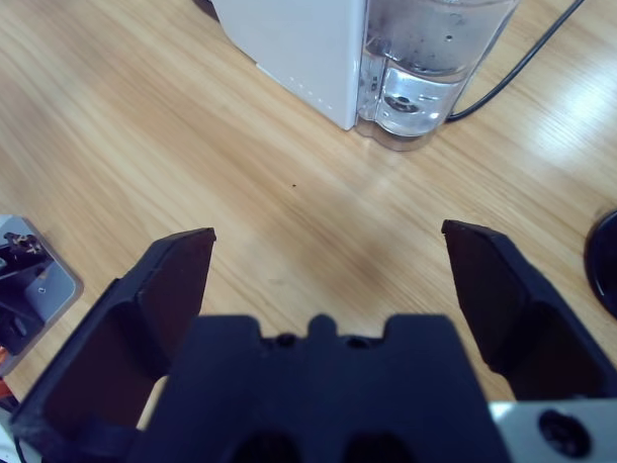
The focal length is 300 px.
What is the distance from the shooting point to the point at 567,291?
23.9 centimetres

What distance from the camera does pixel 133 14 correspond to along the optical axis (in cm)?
36.2

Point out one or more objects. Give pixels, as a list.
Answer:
- transparent water tank [435,49]

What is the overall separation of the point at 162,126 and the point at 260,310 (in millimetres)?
213

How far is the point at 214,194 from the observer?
291 millimetres

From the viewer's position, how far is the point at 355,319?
0.248 meters

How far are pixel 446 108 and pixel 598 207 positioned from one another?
0.552 ft

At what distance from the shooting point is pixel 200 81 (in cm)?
32.7

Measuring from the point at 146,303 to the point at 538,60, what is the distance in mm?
404

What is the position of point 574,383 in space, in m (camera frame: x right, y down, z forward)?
(0.056, 0.032, 0.059)

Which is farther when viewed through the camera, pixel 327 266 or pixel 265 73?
pixel 265 73

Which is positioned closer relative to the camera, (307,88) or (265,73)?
(307,88)

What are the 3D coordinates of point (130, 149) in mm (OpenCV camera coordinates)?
(-178, -82, 312)

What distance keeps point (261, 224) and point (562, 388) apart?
242mm

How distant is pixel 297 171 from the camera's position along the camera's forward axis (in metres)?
0.290

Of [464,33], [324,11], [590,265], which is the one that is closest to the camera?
[464,33]

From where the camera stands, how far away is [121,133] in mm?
318

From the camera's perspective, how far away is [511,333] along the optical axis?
0.074m
